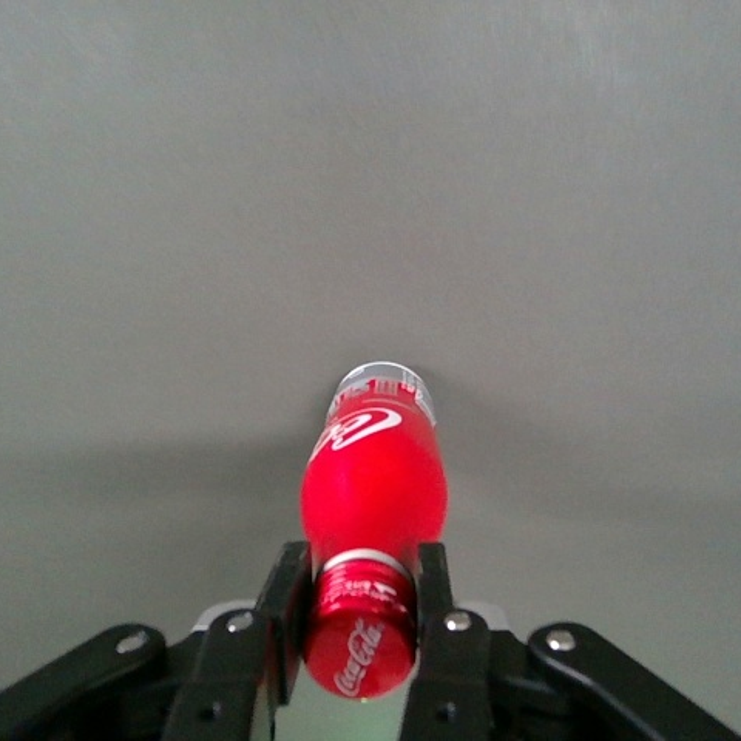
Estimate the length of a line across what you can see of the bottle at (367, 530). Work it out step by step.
Actual size ≈ 4.2 cm
Edges: (304, 530), (440, 530)
Size in the image = 440 − 304 = 136 px
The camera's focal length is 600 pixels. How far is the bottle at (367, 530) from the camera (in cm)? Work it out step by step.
Distance from the camera = focal length × actual size ÷ size in the image = 600 × 4.2 ÷ 136 = 18.5 cm
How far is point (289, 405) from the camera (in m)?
0.333
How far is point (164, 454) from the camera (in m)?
0.340
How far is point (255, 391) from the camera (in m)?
0.331
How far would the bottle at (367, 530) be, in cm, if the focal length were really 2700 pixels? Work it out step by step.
Distance from the camera = focal length × actual size ÷ size in the image = 2700 × 4.2 ÷ 136 = 83.4 cm
